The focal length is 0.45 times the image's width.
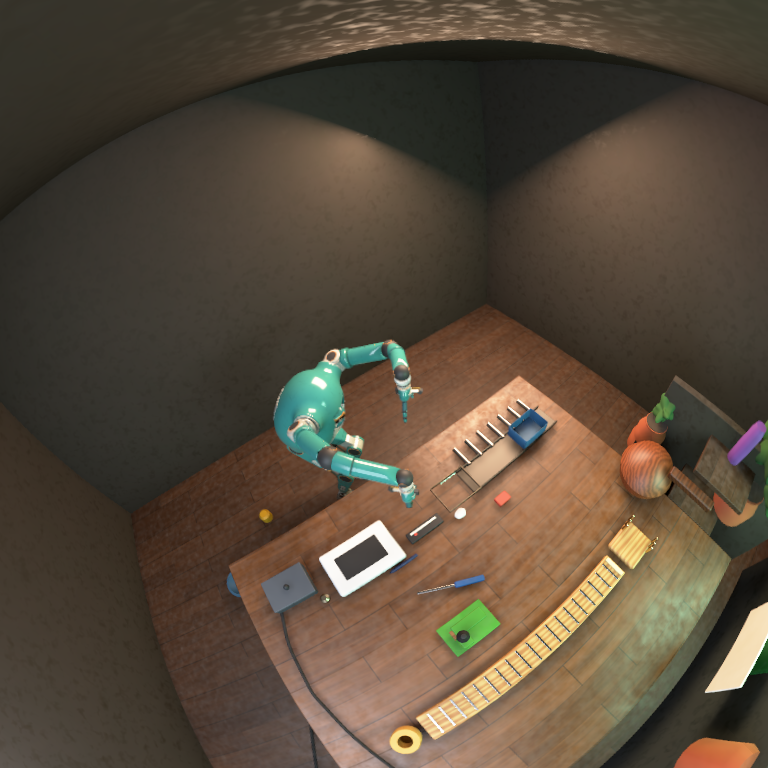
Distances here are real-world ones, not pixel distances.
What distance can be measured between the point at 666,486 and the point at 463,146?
9.331 feet

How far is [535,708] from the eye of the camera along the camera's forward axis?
0.811 metres

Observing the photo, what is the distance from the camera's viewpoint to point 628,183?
1.625 m

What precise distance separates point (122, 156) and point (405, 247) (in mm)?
2214

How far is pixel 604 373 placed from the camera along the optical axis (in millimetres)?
2718

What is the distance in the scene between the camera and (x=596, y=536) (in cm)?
125.5

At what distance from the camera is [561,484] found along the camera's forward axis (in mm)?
1472

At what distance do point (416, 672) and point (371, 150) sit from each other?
2.975 metres

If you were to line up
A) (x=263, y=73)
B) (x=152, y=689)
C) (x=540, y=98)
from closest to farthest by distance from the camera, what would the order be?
(x=263, y=73) → (x=152, y=689) → (x=540, y=98)

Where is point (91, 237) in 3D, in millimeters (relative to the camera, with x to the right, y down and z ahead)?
(-1688, -846, 1342)

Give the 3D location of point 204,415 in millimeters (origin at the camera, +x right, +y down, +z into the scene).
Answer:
(-1450, 254, 2507)

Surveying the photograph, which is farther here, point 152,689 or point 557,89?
point 557,89

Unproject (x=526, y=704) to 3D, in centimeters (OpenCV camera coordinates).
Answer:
(55.4, 124.6, 83.4)

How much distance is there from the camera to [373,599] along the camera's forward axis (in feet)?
4.157

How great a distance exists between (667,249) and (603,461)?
5.029ft

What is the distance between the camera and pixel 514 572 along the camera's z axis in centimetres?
124.3

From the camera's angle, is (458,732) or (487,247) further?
(487,247)

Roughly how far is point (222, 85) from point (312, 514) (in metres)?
2.762

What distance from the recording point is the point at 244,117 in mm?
1470

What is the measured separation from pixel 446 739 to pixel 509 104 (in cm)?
386.8

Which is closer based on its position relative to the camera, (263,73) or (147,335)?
(263,73)

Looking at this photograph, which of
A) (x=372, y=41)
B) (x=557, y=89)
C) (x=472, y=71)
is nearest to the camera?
(x=372, y=41)

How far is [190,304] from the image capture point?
1978 millimetres
